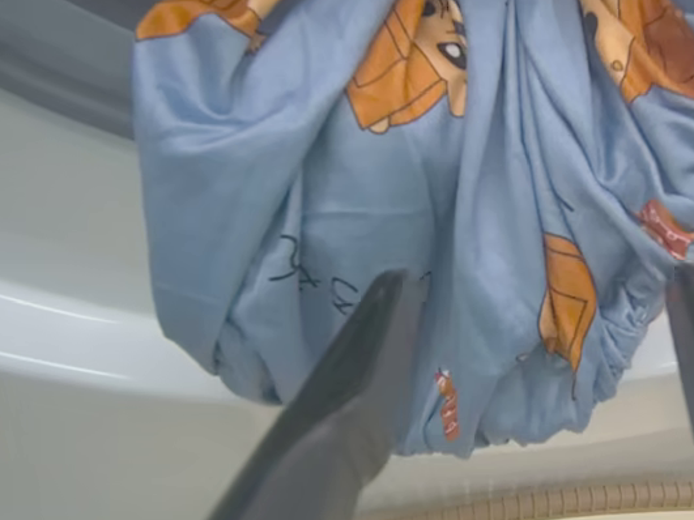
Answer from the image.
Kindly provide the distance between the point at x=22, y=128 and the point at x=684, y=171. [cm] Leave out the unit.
15.9
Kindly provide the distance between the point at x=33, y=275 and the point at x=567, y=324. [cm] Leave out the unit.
14.8
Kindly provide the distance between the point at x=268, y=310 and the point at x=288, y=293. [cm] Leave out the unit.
0.5
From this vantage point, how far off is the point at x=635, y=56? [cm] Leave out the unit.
12.3
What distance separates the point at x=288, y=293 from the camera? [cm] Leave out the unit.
13.9
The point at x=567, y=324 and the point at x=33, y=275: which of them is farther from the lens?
point at x=33, y=275
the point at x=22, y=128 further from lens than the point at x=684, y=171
yes
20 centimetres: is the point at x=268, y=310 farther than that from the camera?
no
